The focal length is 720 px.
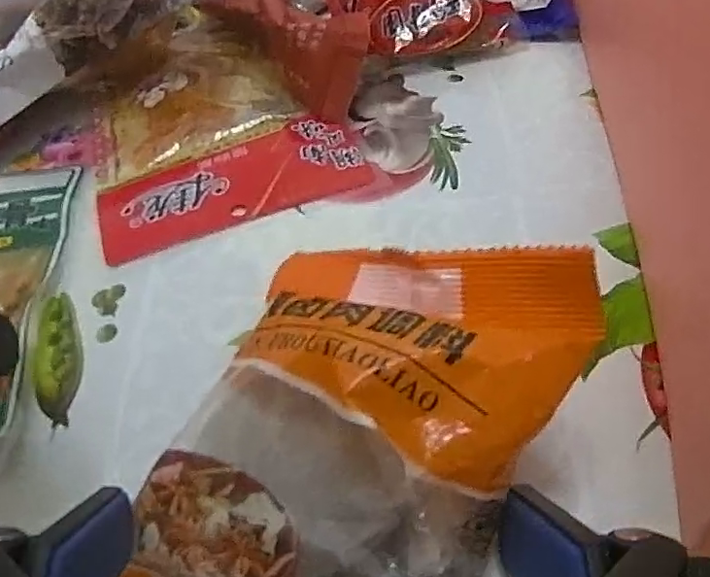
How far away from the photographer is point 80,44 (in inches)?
11.49

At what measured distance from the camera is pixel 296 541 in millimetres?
127

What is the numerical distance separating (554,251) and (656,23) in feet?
0.278

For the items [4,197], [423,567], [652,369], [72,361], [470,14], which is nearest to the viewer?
[423,567]

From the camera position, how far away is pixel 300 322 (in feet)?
0.470

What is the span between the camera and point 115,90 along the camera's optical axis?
1.071 feet

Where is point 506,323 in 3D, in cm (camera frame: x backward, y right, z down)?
(-13.5, 2.9, 0.7)

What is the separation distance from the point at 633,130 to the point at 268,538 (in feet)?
0.556

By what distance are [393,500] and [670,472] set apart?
8.6 centimetres

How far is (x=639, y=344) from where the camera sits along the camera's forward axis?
0.642 ft

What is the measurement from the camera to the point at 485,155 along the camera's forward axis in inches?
10.41

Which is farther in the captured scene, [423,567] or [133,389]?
[133,389]

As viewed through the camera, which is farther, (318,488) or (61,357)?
(61,357)

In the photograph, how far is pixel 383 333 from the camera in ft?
0.444

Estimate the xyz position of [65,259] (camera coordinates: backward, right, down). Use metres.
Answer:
(-0.249, -0.106, -0.011)

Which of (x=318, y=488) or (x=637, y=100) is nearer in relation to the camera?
(x=318, y=488)

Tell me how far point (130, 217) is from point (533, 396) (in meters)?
0.180

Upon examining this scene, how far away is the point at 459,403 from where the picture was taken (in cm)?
12.6

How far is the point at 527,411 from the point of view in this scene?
12.6 centimetres

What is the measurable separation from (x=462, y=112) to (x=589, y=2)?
0.256ft

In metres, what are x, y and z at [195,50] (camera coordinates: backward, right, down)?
(-0.330, -0.076, -0.116)

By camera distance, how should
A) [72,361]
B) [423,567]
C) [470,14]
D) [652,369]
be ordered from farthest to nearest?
[470,14] → [72,361] → [652,369] → [423,567]

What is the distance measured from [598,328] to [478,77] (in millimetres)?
200
